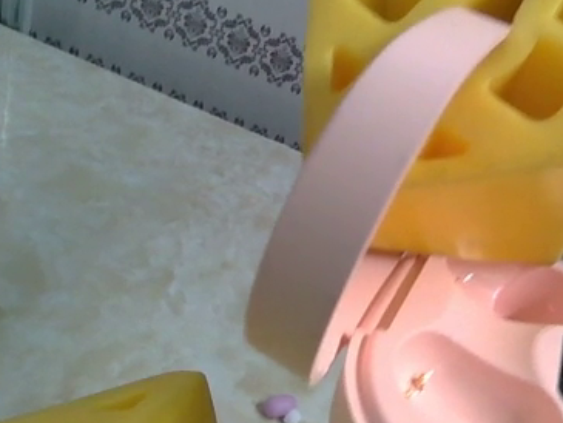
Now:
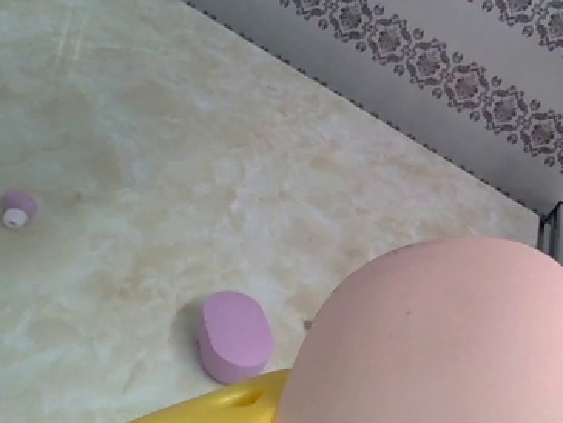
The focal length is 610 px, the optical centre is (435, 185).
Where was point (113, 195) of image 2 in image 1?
[37, 302]
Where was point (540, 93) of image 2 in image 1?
hidden
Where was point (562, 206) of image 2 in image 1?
hidden
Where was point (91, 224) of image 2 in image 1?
[14, 340]
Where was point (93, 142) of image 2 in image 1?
[12, 246]
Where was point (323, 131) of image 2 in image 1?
[264, 186]
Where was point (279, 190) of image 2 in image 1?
[221, 261]
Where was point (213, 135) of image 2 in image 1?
[145, 212]
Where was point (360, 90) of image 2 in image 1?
[301, 132]
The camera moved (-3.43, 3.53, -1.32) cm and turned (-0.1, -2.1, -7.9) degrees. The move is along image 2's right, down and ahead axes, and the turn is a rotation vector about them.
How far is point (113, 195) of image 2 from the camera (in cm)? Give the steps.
In image 1: (37, 302)
Lens distortion: too large to triangulate
Depth ≈ 44.3 cm
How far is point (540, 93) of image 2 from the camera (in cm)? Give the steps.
In image 1: hidden, so can't triangulate
Depth ≈ 78.6 cm
